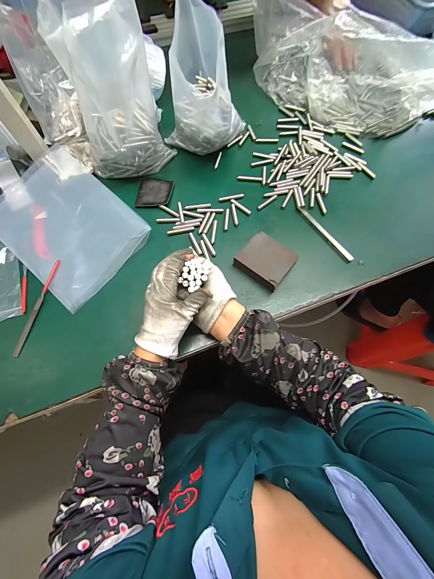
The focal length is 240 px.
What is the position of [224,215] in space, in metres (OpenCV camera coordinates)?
(0.013, -0.136, 0.442)

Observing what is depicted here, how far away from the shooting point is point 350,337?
106.5 cm

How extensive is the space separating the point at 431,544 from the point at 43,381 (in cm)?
41.8

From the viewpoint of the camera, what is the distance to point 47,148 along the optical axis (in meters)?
0.456

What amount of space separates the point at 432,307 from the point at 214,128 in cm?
76.5

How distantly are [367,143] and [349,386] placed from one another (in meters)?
0.544

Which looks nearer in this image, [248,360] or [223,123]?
[248,360]

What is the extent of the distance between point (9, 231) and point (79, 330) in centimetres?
24.2

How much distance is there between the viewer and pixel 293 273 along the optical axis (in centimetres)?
40.0

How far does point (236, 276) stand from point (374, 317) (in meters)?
0.798

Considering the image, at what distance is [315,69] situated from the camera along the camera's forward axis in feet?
1.750

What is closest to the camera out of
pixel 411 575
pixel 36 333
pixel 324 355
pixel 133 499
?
pixel 411 575

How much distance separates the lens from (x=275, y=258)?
1.253ft

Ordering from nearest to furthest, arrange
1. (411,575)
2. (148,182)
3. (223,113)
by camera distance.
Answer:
(411,575) → (223,113) → (148,182)

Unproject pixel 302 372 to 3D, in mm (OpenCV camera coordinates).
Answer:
(108, 104, 302)

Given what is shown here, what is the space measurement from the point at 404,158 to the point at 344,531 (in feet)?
2.264

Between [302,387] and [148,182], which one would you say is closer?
[302,387]

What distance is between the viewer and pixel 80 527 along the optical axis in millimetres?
222

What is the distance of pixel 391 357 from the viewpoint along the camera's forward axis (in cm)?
97.0

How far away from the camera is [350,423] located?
248 millimetres

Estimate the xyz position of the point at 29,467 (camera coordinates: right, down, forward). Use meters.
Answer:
(-0.580, 0.550, 0.739)

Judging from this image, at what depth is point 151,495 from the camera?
276 mm

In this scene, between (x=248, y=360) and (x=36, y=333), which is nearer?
(x=248, y=360)
